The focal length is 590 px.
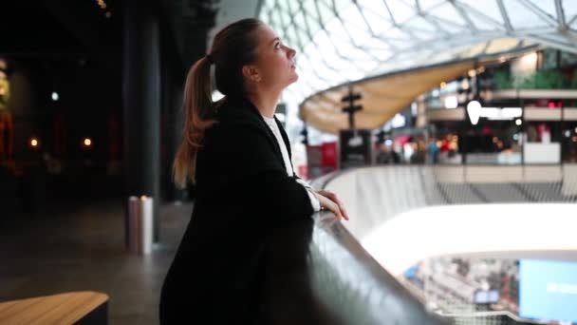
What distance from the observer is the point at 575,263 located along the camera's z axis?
33469 millimetres

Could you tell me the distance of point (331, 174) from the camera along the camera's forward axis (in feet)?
35.2

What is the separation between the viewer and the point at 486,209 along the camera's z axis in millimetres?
32188

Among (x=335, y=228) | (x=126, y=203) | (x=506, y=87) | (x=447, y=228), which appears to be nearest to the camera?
(x=335, y=228)

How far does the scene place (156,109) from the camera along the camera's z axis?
14.5m

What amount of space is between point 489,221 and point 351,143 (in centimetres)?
939

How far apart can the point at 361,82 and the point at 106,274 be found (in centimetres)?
4027

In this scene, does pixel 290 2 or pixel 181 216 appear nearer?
pixel 181 216

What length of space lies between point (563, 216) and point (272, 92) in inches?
1285

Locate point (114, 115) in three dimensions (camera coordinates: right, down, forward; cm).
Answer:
(-1107, -299, 3722)

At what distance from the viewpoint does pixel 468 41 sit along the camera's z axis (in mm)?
35844

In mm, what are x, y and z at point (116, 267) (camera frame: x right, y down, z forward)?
(-3221, 1961, 10945)

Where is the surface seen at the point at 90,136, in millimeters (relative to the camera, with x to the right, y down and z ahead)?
(-12559, -1656, 37156)

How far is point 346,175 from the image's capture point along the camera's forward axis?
14.5 meters

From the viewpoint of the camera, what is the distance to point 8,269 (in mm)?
10570

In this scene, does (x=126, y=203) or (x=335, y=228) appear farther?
(x=126, y=203)

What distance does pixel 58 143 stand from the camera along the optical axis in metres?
35.8

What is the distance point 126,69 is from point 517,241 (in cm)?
2557

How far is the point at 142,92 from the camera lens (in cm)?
1407

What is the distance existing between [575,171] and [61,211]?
2616cm

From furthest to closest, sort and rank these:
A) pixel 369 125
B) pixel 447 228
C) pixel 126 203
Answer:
pixel 369 125 > pixel 447 228 > pixel 126 203

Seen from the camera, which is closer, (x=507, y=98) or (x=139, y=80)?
(x=139, y=80)

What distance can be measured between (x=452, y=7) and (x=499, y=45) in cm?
1579
